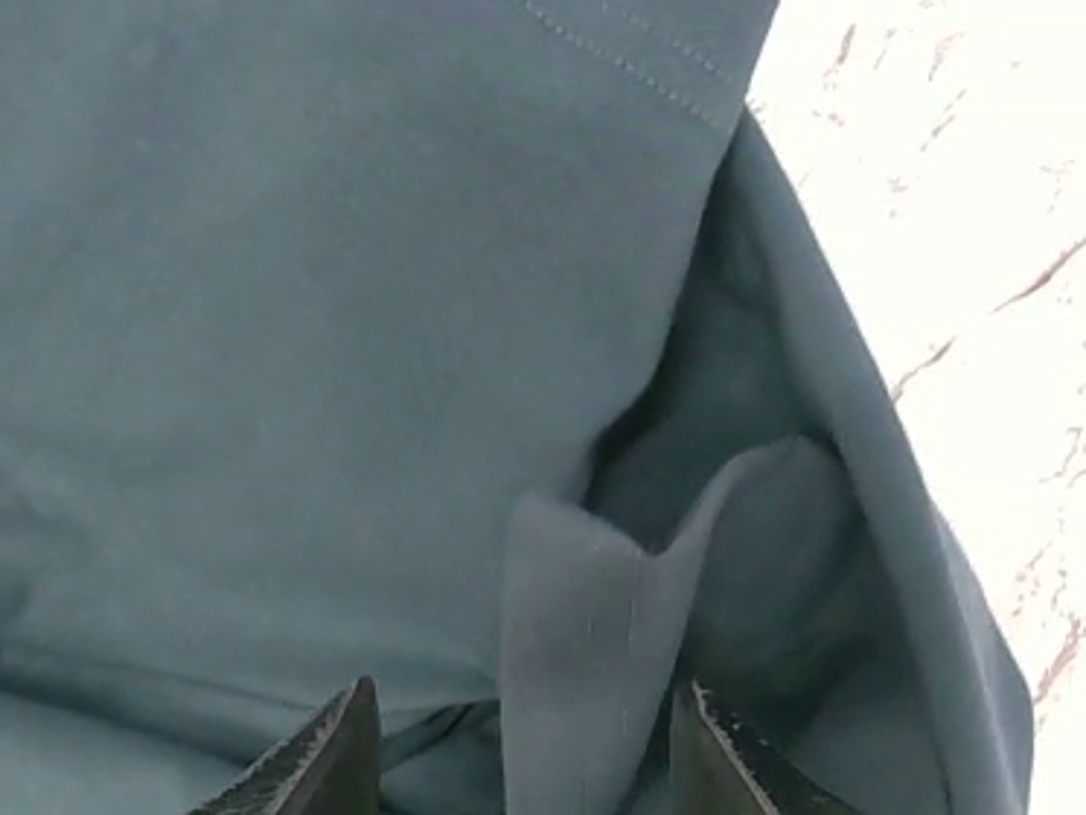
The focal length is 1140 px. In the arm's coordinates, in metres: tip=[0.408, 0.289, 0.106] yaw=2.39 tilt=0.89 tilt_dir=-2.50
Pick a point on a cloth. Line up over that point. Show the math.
Cloth: pixel (318, 245)
Where the gripper would land: (455, 679)
Offset right in the picture ≈ -0.025 m
Offset up in the picture ≈ 0.072 m
Picture right, in the arm's axes = (cos(yaw), sin(yaw)) = (cos(2.39), sin(2.39)) = (-0.731, 0.683)
Picture up, in the arm's axes = (-sin(yaw), cos(yaw)) = (-0.683, -0.731)
Move = offset right * picture right + offset up * picture up = -0.025 * (-0.731, 0.683) + 0.072 * (-0.683, -0.731) = (-0.031, -0.070) m
New position = tip + move = (0.408, 0.289) + (-0.031, -0.070) = (0.377, 0.219) m
Distance to move = sqrt((-0.031)^2 + (-0.070)^2) = 0.077 m
Already lined up (within 0.02 m)? 0.077 >= 0.02, so no
